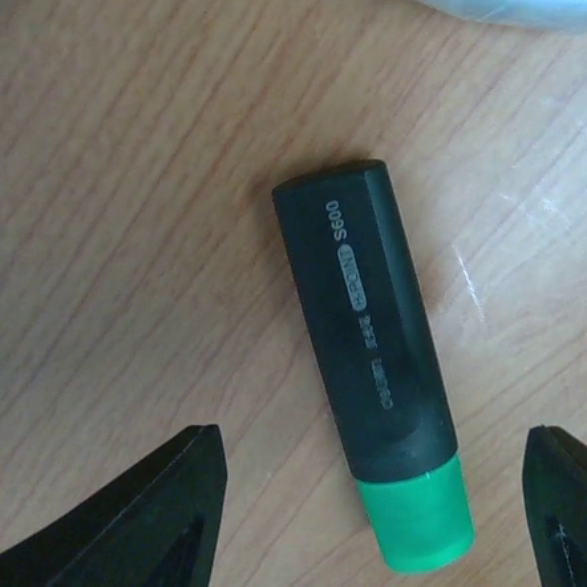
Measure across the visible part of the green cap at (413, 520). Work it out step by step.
Physical size ≈ 2.4 cm
Endpoints: (374, 531), (468, 507)
Apparent size = √((468 - 374)² + (531 - 507)²) = 97 px
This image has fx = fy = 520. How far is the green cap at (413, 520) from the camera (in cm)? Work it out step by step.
Distance = focal length × physical size / apparent size = 520 × 2.4 / 97 = 12.9 cm
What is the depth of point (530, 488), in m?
0.09
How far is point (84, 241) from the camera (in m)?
0.11
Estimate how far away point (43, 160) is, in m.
0.10
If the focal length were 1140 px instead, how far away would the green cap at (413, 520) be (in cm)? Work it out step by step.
Distance = focal length × physical size / apparent size = 1140 × 2.4 / 97 = 28.2 cm
